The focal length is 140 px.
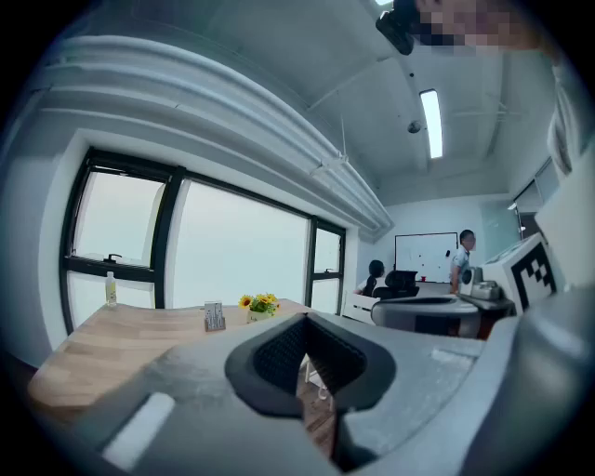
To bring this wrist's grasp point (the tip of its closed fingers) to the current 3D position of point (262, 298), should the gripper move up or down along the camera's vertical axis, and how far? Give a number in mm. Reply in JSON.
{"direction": "down", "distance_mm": 278}

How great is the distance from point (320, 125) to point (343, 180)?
0.960m

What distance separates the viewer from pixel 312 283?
1838 mm

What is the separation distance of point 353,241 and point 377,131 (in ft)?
6.000

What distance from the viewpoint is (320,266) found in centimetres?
204.7

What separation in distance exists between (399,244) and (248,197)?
254.0 centimetres

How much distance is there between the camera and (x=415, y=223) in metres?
2.205

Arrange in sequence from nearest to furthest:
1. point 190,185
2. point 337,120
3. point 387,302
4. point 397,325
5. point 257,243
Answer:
point 397,325
point 387,302
point 190,185
point 257,243
point 337,120

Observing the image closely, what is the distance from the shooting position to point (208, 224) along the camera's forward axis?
112.6cm

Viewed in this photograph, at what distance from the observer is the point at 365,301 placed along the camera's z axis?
3.471 ft

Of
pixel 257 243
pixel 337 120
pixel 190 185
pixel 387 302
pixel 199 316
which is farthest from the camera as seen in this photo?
pixel 337 120

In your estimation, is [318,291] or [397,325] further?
[318,291]

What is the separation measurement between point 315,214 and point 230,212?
43.09 inches

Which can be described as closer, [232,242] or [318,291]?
[232,242]

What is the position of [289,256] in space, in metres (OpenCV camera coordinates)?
(-0.120, 0.208, 1.700)

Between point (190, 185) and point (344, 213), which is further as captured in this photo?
point (344, 213)

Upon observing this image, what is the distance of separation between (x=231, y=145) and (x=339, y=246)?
2.120m

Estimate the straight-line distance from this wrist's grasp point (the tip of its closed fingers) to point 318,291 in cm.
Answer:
205.6

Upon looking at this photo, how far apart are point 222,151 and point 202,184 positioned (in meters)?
0.386

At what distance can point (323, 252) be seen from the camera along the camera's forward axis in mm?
2107

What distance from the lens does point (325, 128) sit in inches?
66.48

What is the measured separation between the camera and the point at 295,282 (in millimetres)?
1732

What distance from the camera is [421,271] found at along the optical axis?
6.159 ft

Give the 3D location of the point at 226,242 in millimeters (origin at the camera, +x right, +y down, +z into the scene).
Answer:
(-682, 28, 1223)

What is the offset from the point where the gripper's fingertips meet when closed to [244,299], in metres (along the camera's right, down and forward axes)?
(-0.311, 0.280, 0.595)

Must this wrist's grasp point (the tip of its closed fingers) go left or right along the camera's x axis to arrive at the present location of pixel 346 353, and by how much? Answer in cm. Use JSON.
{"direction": "right", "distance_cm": 1.8}

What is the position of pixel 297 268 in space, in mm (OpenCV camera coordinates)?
(-30, 373, 1770)
